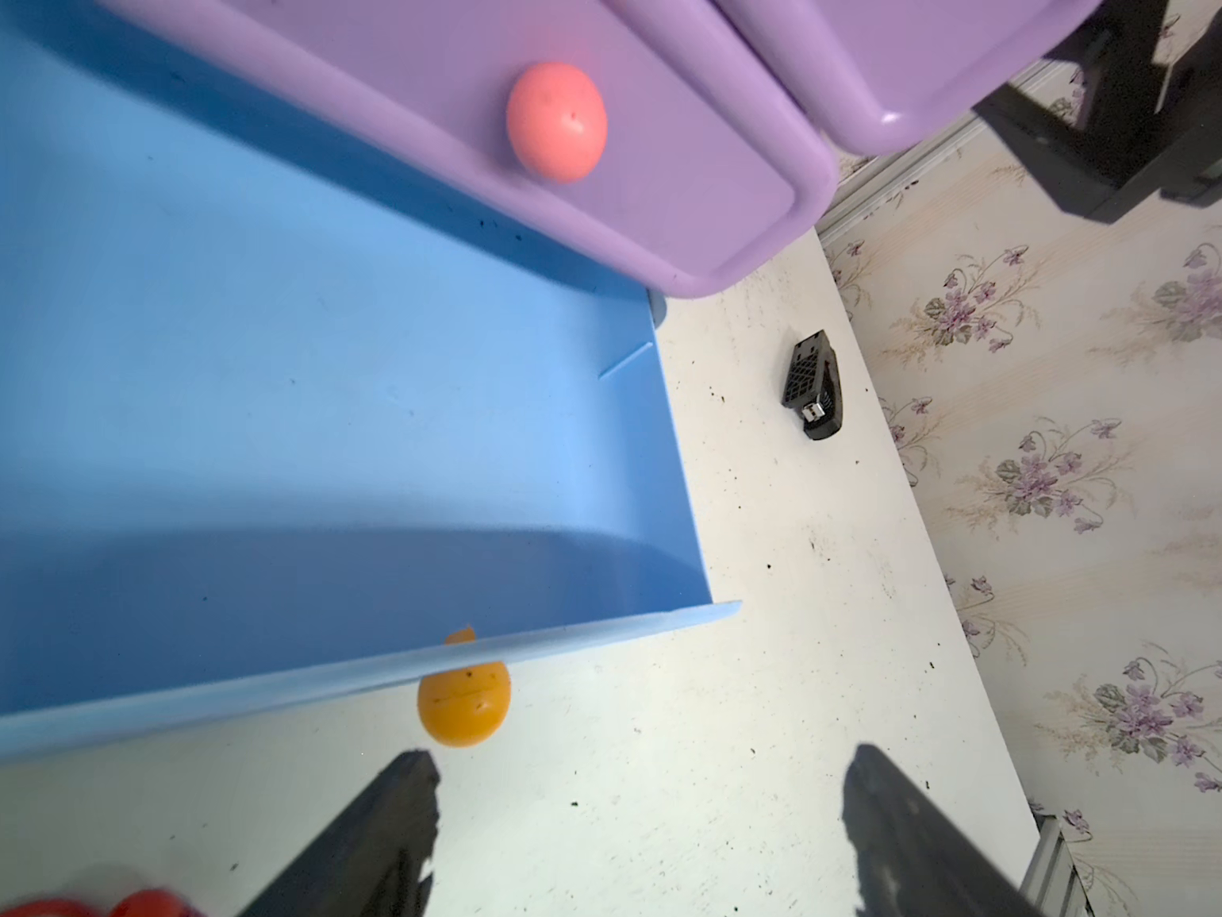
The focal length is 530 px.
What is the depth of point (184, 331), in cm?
14.3
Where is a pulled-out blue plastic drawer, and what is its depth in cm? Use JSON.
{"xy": [274, 438], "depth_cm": 15.1}
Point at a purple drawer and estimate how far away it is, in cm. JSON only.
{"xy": [712, 180], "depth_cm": 16.3}
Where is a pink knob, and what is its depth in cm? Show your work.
Location: (554, 113)
Endpoints: (507, 123), (606, 123)
Span in pixels = 606 − 507 = 99 px
Physical span ≈ 2.3 cm
Distance = focal length × physical span / span in pixels = 530 × 2.3 / 99 = 12.3 cm
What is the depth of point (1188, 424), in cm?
52.4
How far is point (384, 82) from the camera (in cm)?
12.3
